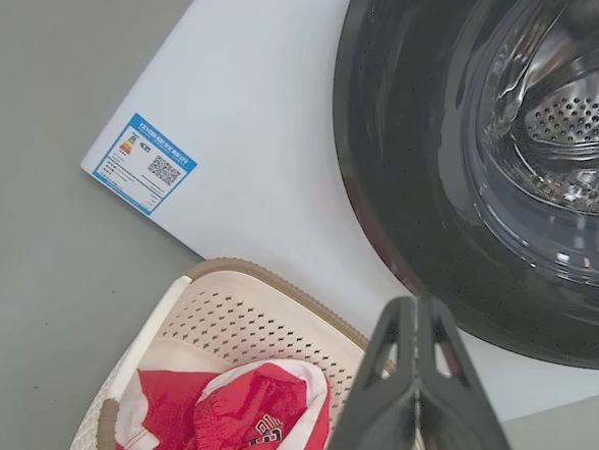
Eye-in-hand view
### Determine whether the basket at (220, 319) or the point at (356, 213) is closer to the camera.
It's the point at (356, 213).

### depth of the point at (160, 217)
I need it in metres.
Approximately 0.595 metres.

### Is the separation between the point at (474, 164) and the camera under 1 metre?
yes

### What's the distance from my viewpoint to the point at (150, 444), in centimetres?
Maybe 44.0 centimetres.

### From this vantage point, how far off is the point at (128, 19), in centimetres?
Roughly 75.8 centimetres.

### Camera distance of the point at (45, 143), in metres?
0.602 metres or so.

